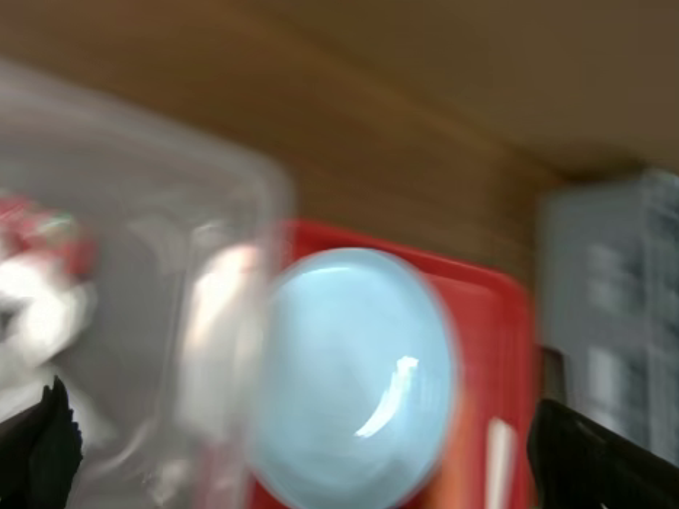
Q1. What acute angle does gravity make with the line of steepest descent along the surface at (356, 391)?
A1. 89°

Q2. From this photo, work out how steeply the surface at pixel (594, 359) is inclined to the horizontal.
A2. 84°

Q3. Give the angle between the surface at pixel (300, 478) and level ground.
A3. 26°

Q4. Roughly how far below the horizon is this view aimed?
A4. 57°

